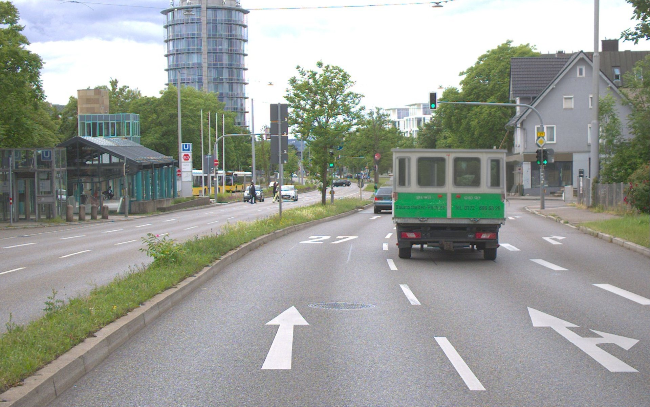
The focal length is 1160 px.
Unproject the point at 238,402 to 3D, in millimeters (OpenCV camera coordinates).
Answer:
(-591, 1412, 8119)

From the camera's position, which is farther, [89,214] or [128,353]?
[89,214]

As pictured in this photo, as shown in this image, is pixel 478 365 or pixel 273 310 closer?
pixel 478 365

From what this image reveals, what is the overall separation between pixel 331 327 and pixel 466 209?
9672 millimetres

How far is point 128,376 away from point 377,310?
5237 millimetres

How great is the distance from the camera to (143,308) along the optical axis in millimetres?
12414

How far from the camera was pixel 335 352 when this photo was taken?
10.6 metres

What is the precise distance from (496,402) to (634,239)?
20550 mm

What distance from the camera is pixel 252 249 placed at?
24046mm

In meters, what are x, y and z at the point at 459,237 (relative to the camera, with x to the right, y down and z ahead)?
(2.63, 0.72, 22.27)

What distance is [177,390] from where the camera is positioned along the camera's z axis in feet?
28.1

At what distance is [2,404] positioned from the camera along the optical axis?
23.4 ft

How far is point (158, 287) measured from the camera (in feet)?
46.2

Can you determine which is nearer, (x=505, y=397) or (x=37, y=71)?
(x=505, y=397)

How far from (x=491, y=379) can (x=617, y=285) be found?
893cm

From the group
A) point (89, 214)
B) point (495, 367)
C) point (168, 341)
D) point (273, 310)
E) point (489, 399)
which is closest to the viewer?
point (489, 399)

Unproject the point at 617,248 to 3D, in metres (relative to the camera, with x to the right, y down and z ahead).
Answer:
(6.93, 1.13, 27.29)

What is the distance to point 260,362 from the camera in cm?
1000

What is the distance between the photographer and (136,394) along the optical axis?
8467 millimetres

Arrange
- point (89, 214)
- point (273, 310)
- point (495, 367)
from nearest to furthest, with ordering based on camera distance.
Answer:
point (495, 367) < point (273, 310) < point (89, 214)

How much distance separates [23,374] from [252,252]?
622 inches

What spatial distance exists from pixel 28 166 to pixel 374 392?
48237mm

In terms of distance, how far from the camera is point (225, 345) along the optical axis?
1105cm
